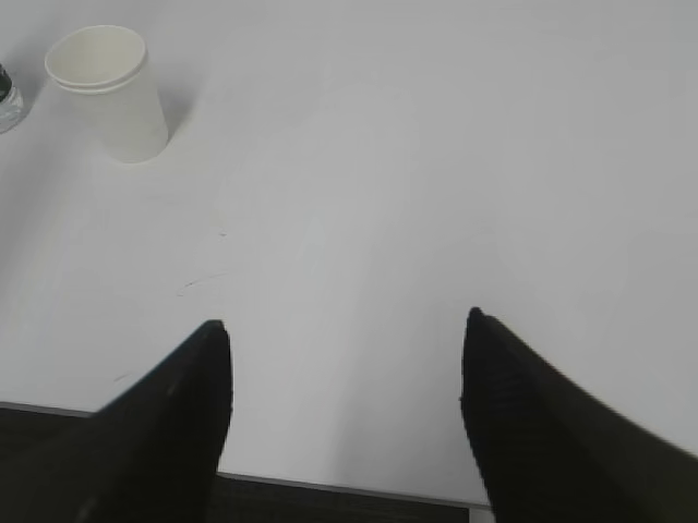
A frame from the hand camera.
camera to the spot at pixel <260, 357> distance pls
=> 0.349m
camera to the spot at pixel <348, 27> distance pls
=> 0.549m
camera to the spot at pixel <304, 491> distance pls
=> 0.307m
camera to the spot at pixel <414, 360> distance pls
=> 0.346m
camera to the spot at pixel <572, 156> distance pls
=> 0.441m
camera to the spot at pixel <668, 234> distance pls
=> 0.395m
